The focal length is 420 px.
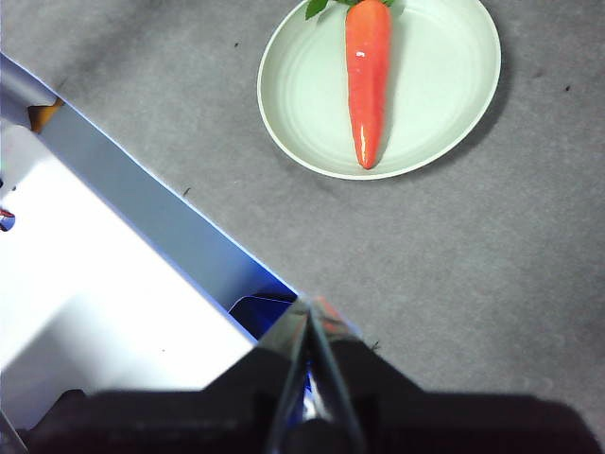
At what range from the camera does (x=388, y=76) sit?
0.37 meters

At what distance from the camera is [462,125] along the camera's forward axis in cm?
32.8

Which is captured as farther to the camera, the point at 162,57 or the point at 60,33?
the point at 60,33

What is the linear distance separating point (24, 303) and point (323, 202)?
0.30m

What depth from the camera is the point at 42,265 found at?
41.2 centimetres

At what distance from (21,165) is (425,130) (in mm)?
424

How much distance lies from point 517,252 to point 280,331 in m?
0.26

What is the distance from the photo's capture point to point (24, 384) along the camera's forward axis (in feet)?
1.27

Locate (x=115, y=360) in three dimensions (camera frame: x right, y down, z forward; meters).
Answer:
(-0.165, 0.115, 0.365)

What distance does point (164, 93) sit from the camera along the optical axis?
1.419 ft

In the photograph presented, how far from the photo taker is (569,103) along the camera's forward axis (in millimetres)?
326

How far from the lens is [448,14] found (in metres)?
0.36

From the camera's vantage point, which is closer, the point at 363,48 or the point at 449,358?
the point at 449,358

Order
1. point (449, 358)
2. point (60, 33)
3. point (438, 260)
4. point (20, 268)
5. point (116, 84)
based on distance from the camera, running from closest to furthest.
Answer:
point (449, 358) < point (438, 260) < point (20, 268) < point (116, 84) < point (60, 33)

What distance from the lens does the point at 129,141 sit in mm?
425

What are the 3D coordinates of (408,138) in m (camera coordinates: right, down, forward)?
(0.081, -0.071, 0.349)

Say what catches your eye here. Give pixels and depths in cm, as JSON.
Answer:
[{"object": "carrot", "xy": [367, 80], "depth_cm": 34.1}, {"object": "plate", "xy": [435, 84], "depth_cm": 35.6}]

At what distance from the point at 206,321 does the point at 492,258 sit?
8.99 inches
